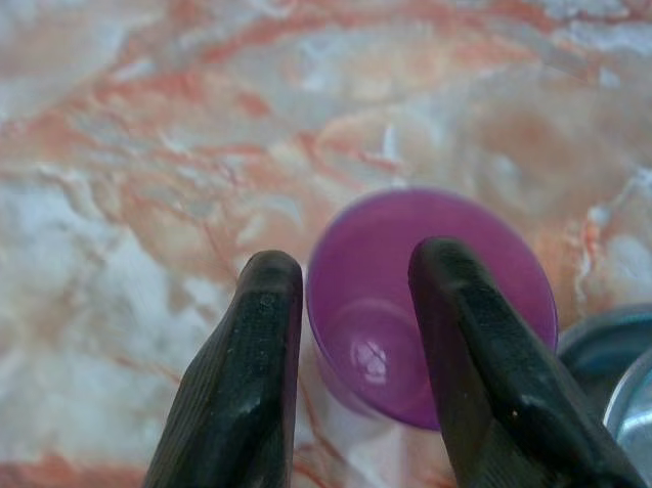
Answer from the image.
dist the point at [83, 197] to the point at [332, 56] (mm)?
approx. 198 mm
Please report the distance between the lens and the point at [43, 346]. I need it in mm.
approx. 186 mm
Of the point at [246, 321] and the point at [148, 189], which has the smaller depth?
the point at [246, 321]
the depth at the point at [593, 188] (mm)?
approx. 266 mm
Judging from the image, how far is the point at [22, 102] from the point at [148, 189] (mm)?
approx. 110 mm
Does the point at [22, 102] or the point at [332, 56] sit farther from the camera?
the point at [332, 56]
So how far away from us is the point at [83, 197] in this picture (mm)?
approx. 227 mm
